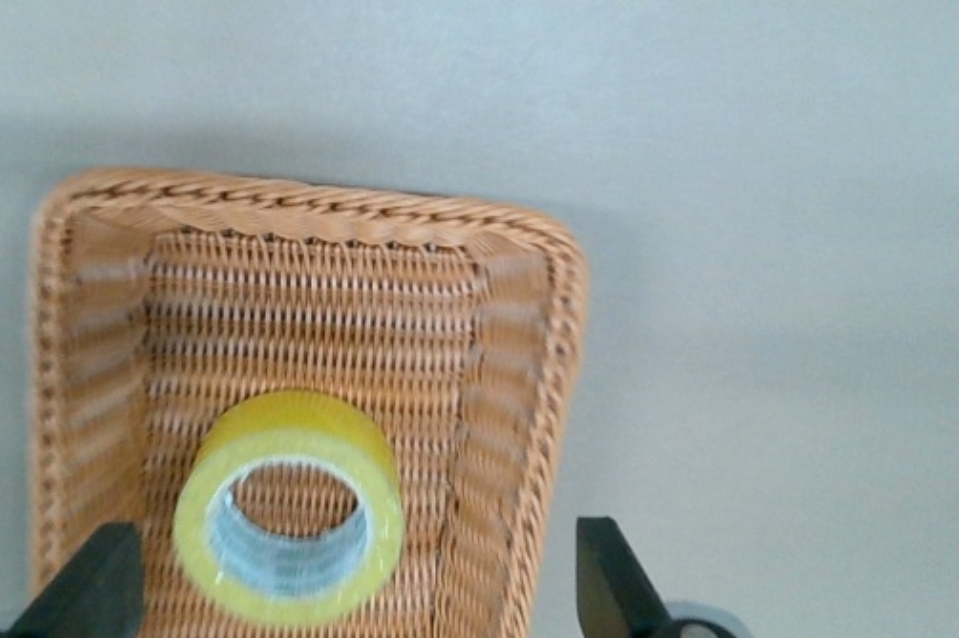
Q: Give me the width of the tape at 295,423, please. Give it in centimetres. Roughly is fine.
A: 11 centimetres
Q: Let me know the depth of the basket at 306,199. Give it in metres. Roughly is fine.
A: 0.32 metres
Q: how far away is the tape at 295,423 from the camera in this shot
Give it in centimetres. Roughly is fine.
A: 36 centimetres
